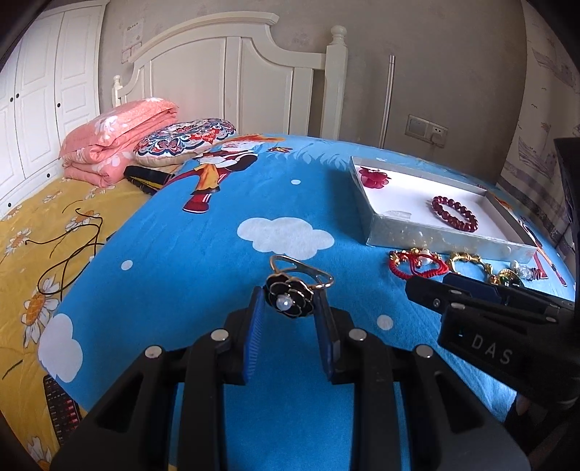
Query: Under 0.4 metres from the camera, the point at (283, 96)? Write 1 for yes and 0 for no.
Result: 0
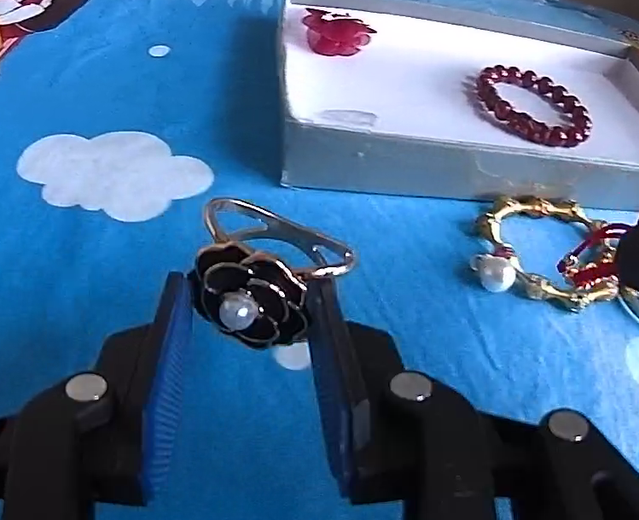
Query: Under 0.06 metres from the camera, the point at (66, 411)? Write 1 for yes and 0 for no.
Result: 0
